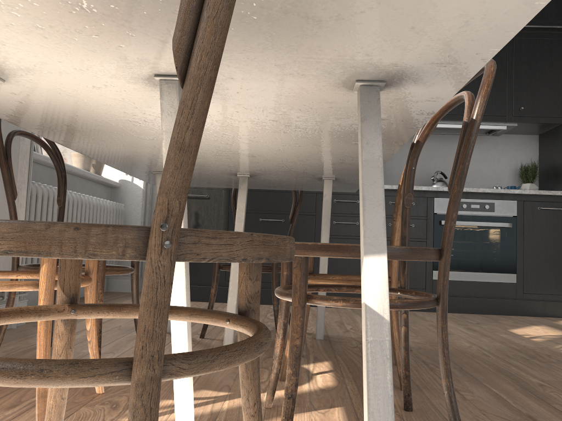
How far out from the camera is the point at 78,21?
699mm

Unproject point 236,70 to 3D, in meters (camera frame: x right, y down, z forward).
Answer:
(-0.08, -0.26, 0.87)

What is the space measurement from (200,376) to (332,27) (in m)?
1.27

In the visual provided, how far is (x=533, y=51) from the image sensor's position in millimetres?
3978

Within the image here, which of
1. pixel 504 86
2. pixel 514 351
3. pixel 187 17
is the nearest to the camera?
pixel 187 17

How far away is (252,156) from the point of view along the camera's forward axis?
1.69m

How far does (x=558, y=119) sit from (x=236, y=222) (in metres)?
3.18

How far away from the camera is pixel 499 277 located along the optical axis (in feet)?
12.0

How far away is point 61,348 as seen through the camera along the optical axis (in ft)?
2.40

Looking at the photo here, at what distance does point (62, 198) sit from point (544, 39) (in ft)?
12.8

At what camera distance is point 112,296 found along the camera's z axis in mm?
3864

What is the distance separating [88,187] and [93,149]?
230cm

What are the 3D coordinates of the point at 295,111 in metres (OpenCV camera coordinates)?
(0.03, -0.24, 1.11)

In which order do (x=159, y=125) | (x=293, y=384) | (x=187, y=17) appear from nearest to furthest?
(x=187, y=17)
(x=293, y=384)
(x=159, y=125)

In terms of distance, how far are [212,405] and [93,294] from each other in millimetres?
451

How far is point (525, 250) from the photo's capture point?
367 centimetres

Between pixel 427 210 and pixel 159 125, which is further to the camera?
pixel 427 210

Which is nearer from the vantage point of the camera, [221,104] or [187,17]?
[187,17]

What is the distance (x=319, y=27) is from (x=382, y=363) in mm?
484

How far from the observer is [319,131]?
1.29m

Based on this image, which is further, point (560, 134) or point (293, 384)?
point (560, 134)

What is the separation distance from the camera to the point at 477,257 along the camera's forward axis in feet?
12.1

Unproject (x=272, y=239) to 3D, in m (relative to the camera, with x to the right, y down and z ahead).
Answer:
(-0.01, 0.03, 0.50)
